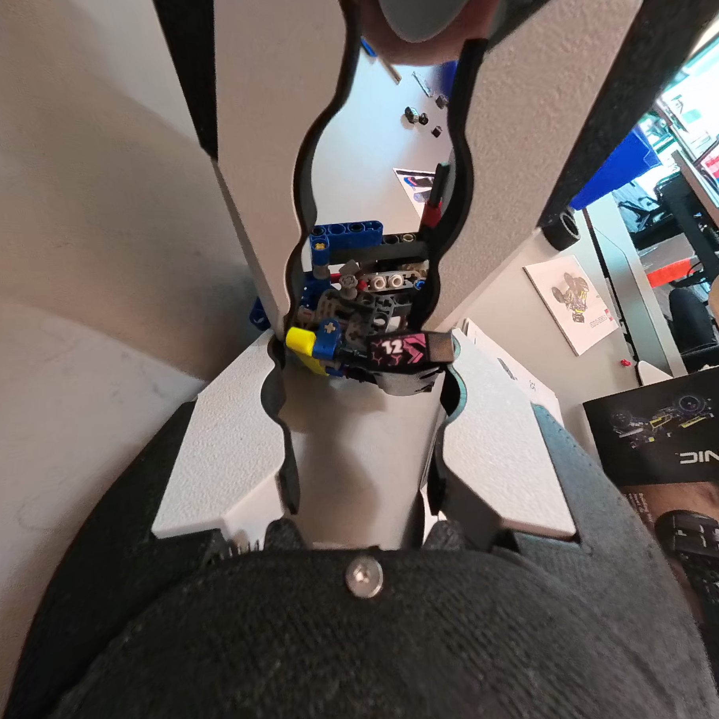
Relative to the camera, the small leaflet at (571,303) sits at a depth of thirty-five centimetres.
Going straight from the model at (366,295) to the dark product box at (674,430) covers twenty-four centimetres.
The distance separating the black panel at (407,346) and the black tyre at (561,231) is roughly thirty-eight centimetres.
